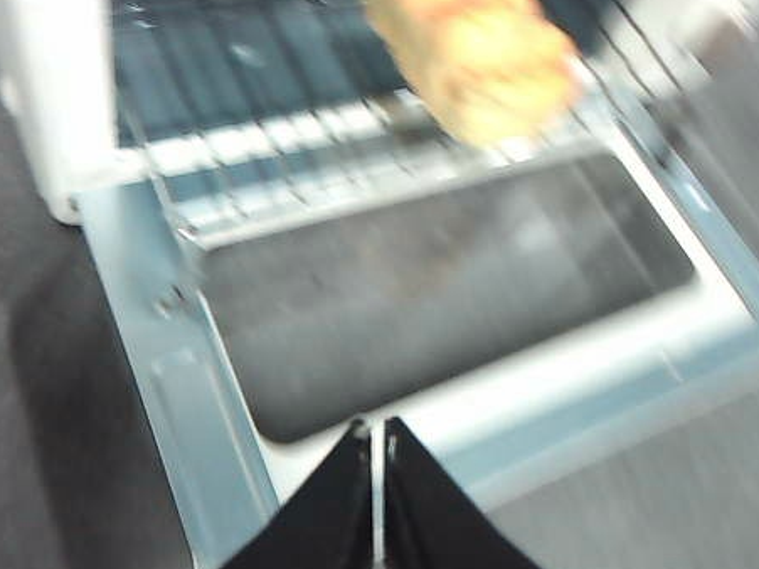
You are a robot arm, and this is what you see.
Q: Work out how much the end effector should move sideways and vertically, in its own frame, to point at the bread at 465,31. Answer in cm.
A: 3.2 centimeters right / 5.1 centimeters up.
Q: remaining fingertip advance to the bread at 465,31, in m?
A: About 0.185 meters.
